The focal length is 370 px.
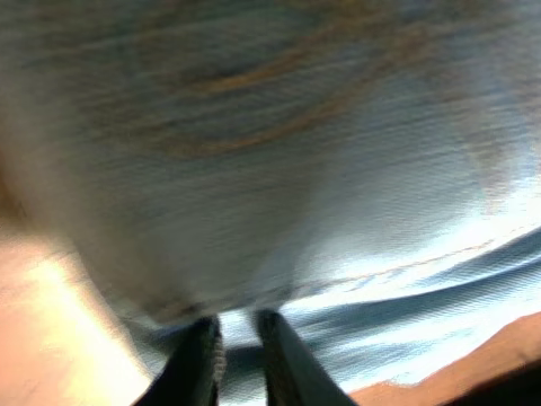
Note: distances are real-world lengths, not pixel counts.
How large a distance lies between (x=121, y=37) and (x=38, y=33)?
0.043ft

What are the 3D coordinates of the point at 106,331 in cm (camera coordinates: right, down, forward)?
(-4.9, 3.8, 10.4)

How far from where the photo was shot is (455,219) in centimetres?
12.6

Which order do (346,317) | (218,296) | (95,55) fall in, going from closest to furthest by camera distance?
(95,55)
(218,296)
(346,317)

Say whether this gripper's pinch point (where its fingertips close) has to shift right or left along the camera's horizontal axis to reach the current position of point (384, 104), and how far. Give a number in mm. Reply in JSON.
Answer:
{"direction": "right", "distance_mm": 36}

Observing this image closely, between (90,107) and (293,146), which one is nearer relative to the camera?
(90,107)

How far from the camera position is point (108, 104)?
0.07 m

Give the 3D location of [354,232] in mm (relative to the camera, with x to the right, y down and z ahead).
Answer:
(25, 9, 113)

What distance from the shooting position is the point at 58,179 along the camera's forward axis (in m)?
0.07

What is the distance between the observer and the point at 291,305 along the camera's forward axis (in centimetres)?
12.4

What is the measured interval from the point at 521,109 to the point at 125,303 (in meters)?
0.12

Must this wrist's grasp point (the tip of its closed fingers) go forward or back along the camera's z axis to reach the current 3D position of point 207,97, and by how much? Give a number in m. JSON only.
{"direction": "back", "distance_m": 0.021}

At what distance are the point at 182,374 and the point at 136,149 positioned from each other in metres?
0.04

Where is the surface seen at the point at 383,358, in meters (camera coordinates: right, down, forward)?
(0.053, 0.073, 0.176)

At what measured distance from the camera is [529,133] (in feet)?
0.38

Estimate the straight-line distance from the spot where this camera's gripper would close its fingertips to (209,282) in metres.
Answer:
0.02

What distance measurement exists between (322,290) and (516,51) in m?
0.09

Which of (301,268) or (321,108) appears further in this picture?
(301,268)

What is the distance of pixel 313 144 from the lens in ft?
0.29

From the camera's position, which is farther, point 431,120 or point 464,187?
point 464,187

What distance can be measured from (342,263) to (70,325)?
0.08 meters

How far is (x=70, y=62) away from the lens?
6.1 centimetres

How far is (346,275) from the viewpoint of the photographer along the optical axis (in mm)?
124

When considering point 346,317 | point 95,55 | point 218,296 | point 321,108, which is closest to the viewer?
point 95,55

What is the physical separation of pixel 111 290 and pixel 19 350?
3.4 centimetres

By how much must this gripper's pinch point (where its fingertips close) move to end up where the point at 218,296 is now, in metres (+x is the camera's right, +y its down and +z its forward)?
(-0.007, -0.006, 0.014)

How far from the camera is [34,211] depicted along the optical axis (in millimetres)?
74
